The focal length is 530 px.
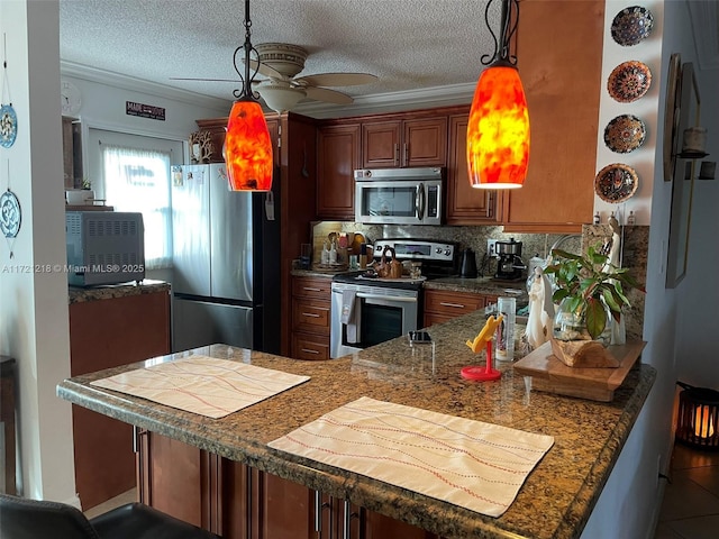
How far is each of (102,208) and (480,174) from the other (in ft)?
7.59

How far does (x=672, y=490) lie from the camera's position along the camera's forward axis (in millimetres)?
2936

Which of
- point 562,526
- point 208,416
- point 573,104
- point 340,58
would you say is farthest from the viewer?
point 340,58

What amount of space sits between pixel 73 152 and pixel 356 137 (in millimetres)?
2212

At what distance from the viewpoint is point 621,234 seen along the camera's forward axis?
166cm

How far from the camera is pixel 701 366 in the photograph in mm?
3891

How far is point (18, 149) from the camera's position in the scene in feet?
7.52

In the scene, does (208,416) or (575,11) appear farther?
(575,11)

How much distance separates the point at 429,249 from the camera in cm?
441

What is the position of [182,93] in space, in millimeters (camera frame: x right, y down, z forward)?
(-1595, -1584, 4770)

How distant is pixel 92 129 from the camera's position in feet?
13.8

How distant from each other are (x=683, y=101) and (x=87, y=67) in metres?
3.93

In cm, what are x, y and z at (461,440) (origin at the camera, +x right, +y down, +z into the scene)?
(21, 35, 108)

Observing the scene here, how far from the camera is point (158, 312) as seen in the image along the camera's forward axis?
293 cm

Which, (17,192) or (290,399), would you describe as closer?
(290,399)

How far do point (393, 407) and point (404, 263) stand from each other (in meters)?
3.20

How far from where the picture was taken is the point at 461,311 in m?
3.77

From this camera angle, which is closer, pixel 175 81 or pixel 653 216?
pixel 653 216

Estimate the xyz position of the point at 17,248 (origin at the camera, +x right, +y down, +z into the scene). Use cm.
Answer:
(-151, -9, 234)

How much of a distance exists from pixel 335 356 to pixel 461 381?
287 centimetres

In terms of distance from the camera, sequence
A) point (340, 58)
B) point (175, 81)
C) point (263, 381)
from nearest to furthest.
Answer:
point (263, 381), point (340, 58), point (175, 81)

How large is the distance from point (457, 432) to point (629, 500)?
4.02ft

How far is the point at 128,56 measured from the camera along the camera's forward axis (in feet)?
12.1
